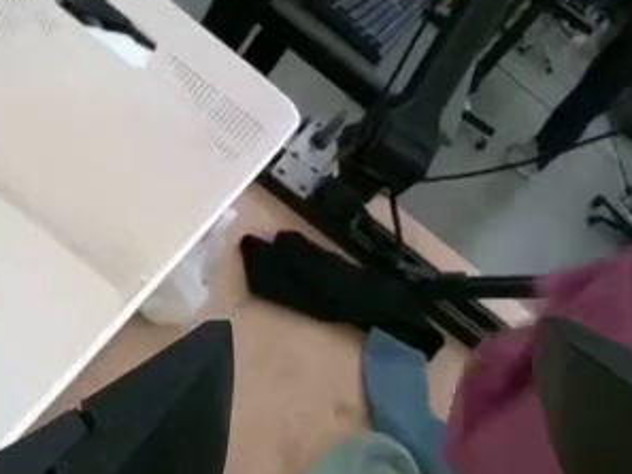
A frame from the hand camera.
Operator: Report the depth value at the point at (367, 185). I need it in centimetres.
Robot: about 78.8 cm
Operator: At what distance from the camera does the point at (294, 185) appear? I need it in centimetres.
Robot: about 79.6 cm
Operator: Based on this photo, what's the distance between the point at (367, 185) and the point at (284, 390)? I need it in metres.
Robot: about 0.285 m
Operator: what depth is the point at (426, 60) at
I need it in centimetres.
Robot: about 72.7 cm
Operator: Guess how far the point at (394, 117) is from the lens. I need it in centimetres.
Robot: about 72.3 cm
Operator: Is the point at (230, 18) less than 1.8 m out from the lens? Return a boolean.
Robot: true
